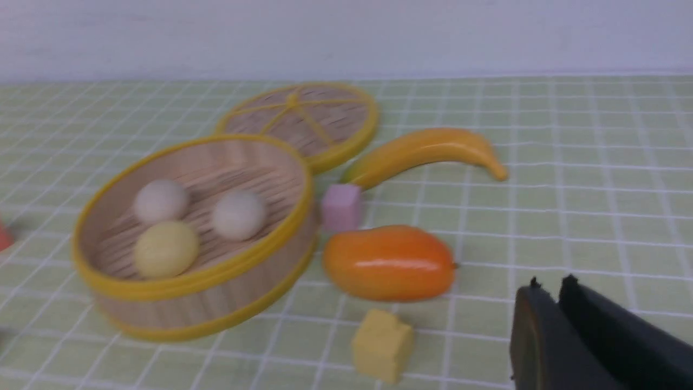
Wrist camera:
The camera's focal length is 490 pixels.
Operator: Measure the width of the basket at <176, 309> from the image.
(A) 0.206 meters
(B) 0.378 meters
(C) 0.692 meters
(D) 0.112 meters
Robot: (A)
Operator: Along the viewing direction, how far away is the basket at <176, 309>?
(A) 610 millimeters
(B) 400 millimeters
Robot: (B)
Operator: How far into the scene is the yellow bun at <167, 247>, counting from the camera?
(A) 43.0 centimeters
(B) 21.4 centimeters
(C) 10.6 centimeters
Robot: (A)
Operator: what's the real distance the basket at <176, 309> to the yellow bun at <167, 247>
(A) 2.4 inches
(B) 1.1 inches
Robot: (A)
